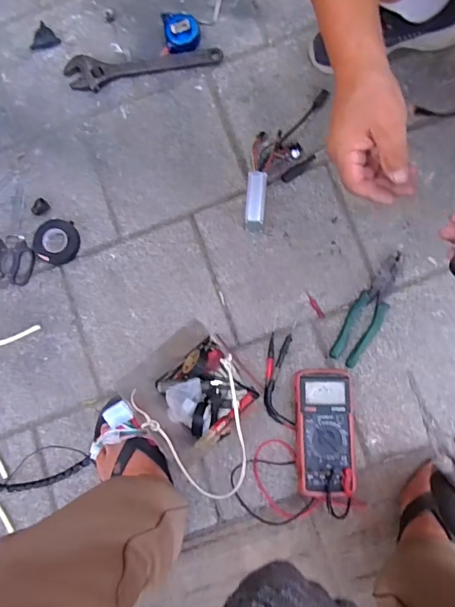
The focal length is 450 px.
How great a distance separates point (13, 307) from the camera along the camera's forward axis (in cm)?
78.6

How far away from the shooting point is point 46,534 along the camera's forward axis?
375mm

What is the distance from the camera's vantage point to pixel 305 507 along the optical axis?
2.311 ft

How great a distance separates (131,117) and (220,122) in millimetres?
164

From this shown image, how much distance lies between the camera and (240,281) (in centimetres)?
77.1

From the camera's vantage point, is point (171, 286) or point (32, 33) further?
point (32, 33)

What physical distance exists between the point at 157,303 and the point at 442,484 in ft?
1.614

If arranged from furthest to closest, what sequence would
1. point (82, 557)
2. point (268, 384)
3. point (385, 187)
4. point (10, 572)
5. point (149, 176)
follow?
point (149, 176) → point (268, 384) → point (385, 187) → point (82, 557) → point (10, 572)

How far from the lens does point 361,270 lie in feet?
2.486

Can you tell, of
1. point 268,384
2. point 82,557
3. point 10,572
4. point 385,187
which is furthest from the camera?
point 268,384

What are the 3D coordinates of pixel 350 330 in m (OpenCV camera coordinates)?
(0.201, 0.045, 0.744)

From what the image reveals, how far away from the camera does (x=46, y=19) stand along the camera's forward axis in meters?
0.866

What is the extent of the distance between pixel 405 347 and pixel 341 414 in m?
0.156

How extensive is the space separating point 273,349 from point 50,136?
21.91 inches

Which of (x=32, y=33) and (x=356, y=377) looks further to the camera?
(x=32, y=33)

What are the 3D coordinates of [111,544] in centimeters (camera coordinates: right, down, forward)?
(-12.1, 25.1, 47.4)

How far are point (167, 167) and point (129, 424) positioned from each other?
0.464m

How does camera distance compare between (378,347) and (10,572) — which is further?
(378,347)

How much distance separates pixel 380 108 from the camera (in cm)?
40.5

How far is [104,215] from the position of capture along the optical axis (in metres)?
0.809

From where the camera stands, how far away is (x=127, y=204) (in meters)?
0.810

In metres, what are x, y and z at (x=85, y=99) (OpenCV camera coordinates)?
(-0.260, -0.373, 0.831)

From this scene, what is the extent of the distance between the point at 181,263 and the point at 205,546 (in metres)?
0.458
